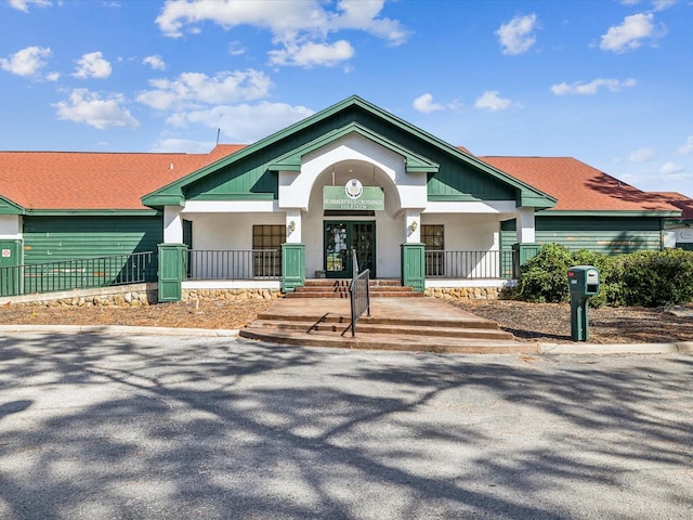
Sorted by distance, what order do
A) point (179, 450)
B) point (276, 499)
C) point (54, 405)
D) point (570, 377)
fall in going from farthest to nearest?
point (570, 377), point (54, 405), point (179, 450), point (276, 499)

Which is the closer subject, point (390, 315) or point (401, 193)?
point (390, 315)

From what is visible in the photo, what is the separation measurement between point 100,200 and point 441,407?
15.7 m

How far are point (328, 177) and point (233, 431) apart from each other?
12478 millimetres

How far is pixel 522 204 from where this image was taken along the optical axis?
14.3 meters

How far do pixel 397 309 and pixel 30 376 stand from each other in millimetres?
7125

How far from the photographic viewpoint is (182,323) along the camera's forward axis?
1006 cm

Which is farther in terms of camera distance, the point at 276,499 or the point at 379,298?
the point at 379,298

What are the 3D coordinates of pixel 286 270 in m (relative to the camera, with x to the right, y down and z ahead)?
(-1.81, 0.31, 13.81)

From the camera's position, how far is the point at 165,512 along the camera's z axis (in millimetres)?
2680

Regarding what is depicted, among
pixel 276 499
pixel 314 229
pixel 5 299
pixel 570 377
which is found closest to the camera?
pixel 276 499

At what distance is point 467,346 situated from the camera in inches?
302

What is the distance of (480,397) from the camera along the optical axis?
508 cm

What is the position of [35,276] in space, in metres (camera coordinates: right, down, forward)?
(-10.69, 0.58, 15.76)

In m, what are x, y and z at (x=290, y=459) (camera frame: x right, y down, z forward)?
(-0.42, 1.49, 3.42)

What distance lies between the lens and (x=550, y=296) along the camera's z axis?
13047 mm

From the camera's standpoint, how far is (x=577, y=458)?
3.51 meters

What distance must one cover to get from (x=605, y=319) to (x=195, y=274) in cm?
1249

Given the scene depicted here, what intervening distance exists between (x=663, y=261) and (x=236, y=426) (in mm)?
12782

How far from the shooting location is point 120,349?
754 cm

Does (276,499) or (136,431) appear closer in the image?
(276,499)

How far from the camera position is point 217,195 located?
14.3m

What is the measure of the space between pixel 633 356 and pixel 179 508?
7.06 meters
